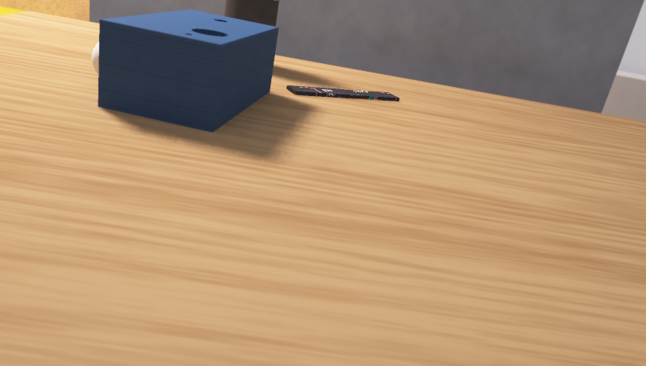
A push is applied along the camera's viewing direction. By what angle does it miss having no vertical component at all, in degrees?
22
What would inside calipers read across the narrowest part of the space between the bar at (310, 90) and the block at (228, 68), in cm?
2.4
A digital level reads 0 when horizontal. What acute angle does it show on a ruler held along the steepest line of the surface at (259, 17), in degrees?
90
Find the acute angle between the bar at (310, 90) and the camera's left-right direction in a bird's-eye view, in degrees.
26
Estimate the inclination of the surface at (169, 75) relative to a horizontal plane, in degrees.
90
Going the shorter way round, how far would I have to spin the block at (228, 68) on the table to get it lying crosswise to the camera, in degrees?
80
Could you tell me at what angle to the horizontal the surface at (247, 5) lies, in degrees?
90
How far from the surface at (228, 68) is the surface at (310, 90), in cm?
17.1
